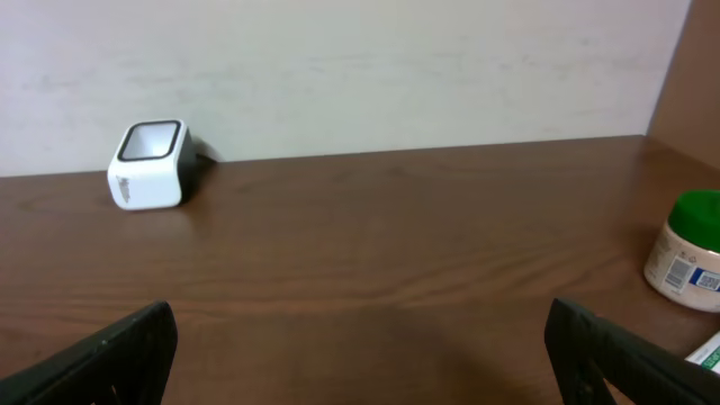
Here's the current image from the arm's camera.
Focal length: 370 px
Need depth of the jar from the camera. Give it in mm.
291
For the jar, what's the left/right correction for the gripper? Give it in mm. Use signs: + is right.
+262
